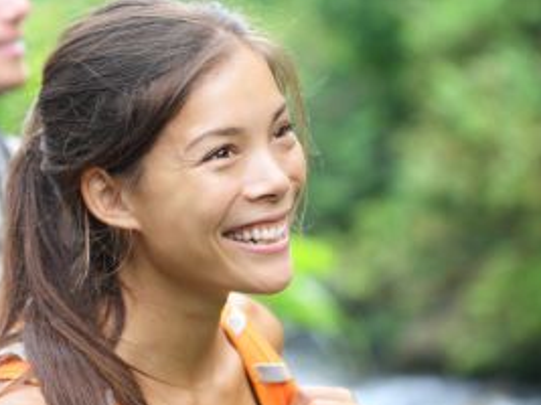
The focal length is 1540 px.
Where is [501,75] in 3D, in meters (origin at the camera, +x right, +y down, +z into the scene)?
(2.90, -1.59, 19.50)

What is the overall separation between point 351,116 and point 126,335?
89.8 feet

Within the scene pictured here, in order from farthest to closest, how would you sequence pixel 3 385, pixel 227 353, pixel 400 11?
pixel 400 11 → pixel 227 353 → pixel 3 385

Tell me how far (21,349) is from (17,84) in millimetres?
1389

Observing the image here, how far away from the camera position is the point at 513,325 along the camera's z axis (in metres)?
19.8

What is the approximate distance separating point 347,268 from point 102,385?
2175 cm

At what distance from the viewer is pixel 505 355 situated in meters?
20.4

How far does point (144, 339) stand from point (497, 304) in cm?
1806

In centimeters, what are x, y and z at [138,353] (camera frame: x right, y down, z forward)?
(-19, 22, 224)

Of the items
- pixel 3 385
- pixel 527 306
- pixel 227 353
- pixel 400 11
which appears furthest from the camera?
pixel 400 11

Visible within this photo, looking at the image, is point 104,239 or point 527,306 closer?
point 104,239

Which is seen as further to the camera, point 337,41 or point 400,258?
point 337,41

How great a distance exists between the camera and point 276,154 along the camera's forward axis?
220 cm

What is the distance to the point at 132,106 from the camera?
7.06ft

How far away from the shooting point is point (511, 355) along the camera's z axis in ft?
66.9

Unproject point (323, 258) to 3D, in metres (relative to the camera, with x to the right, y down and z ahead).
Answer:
(0.18, 0.19, 5.18)

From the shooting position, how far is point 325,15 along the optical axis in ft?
93.3

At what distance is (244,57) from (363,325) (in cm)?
2212

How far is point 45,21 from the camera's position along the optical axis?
5.75m

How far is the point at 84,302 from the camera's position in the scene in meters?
2.22

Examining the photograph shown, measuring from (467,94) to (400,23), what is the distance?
25.7 feet

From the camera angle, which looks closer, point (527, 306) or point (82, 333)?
point (82, 333)

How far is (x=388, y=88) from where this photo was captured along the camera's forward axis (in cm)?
2866
